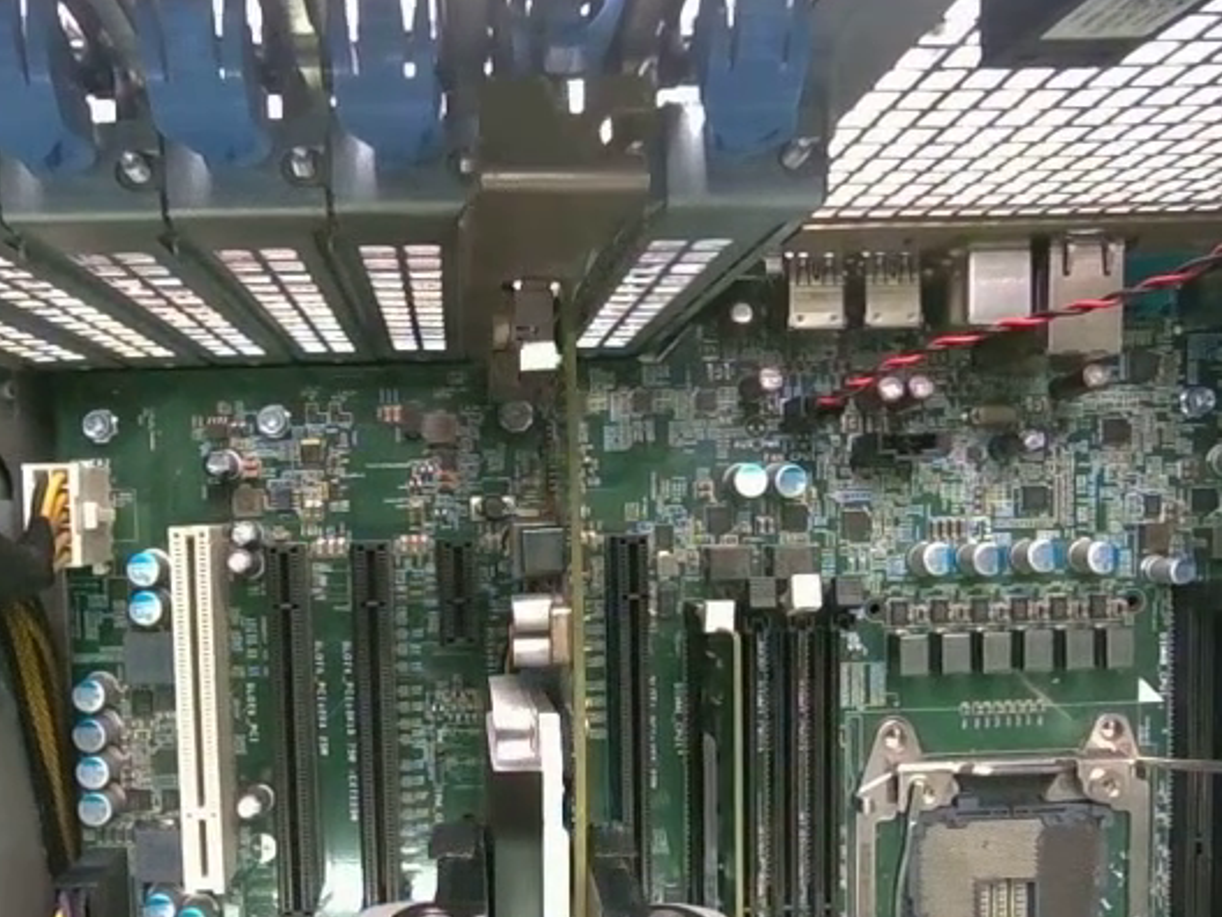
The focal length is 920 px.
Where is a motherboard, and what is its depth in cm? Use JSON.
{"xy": [878, 624], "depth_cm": 22.6}
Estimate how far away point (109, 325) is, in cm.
17.3
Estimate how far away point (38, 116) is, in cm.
10.0
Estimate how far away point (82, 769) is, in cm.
21.5
